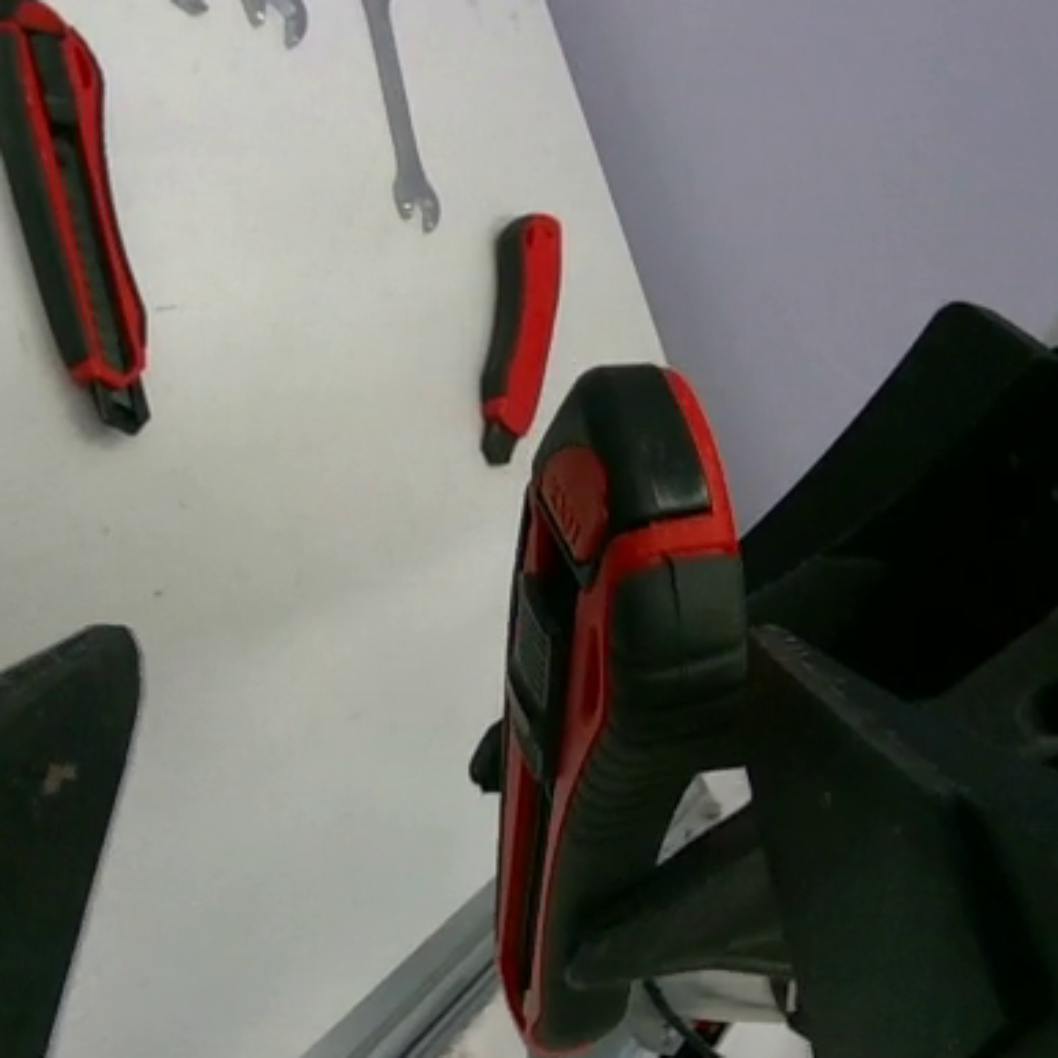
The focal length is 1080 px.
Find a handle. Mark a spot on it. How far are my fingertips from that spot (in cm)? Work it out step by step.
Where the fingertips would meet: pixel (431, 650), depth ≈ 14.9 cm
Handle: pixel (42, 72), depth ≈ 36.2 cm
Forward = object depth - fingertip depth = 36.2 - 14.9 = 21.3 cm
Right of the fingertips ≈ -14.1 cm
Down from the fingertips ≈ -17.3 cm
Distance = √(forward² + right² + down²) = √(21.3² + (-14.1)² + (-17.3)²) = 30.9 cm
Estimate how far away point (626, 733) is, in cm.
12.5
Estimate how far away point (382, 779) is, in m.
0.437
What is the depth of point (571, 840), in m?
0.145
